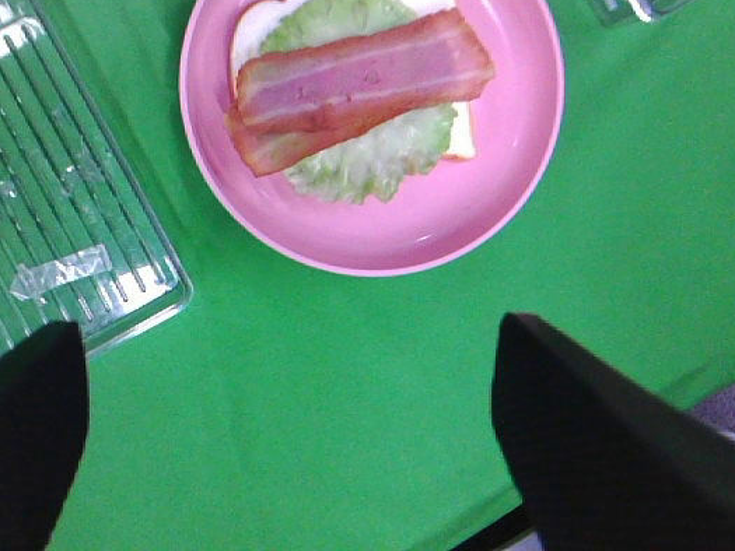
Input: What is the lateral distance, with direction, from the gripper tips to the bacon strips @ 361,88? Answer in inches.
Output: Estimate: 1.7 inches to the right.
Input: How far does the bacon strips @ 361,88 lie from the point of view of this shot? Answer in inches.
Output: 14.6 inches.
